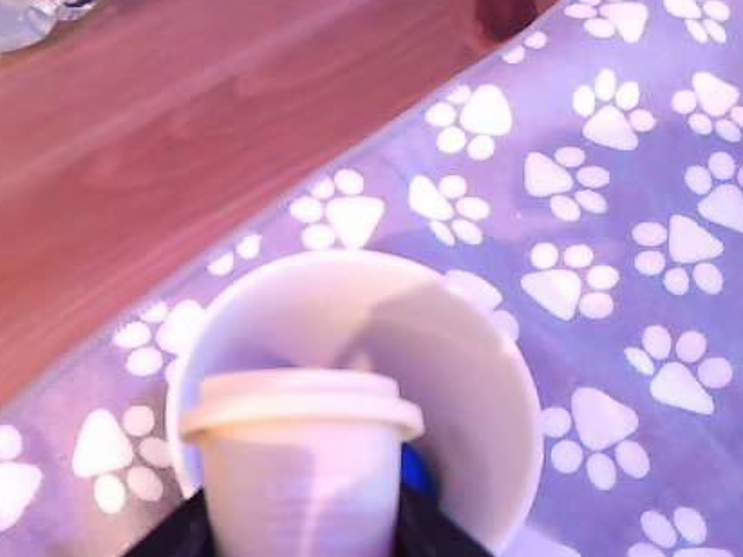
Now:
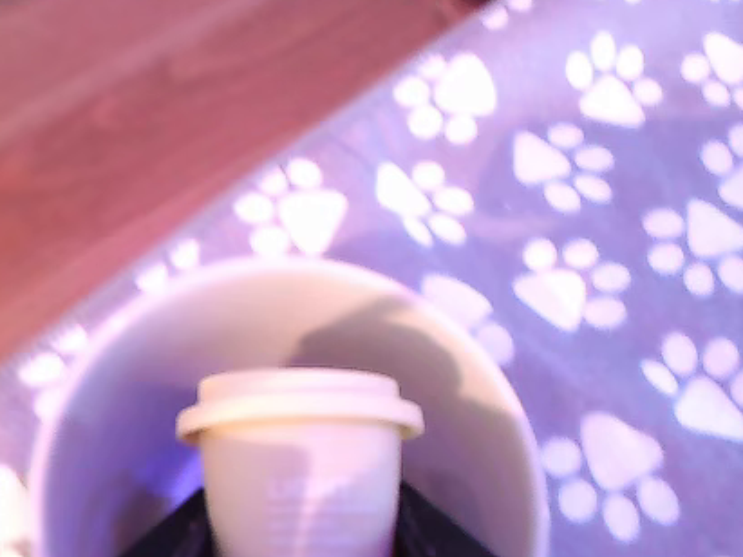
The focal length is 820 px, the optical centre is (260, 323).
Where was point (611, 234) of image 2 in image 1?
[606, 240]
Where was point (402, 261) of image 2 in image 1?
[428, 256]
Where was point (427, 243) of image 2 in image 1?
[450, 242]
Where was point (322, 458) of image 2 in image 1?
moved
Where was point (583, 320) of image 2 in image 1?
[577, 311]
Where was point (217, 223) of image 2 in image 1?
[276, 221]
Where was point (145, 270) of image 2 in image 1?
[216, 258]
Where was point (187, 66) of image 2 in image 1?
[250, 85]
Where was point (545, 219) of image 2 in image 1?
[549, 226]
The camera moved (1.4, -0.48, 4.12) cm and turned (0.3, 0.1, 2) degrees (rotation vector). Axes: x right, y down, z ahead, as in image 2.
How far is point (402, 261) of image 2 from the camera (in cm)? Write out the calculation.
In image 1: (428, 256)
Lens distortion: small
Without the rotation = (428, 256) rotated by (-0.3, -0.1, -2) degrees = (424, 255)
Parallax in x = 424 - 402 = 22 px
Pixels from centre = 424 - 260 = 164 px
Depth = (focal length * move right - pixels from centre * move ahead) / parallax = (820 * 1.4 - 164 * 4.12) / 22 = (1148 - 675.68) / 22 = 472.32 / 22 = 21.5 cm
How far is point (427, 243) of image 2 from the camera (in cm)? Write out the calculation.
In image 1: (450, 242)
Lens distortion: small
Without the rotation = (450, 242) rotated by (-0.3, -0.1, -2) degrees = (446, 240)
Parallax in x = 446 - 427 = 19 px
Pixels from centre = 446 - 260 = 186 px
Depth = (focal length * move right - pixels from centre * move ahead) / parallax = (820 * 1.4 - 186 * 4.12) / 19 = (1148 - 766.32) / 19 = 381.68 / 19 = 20.1 cm
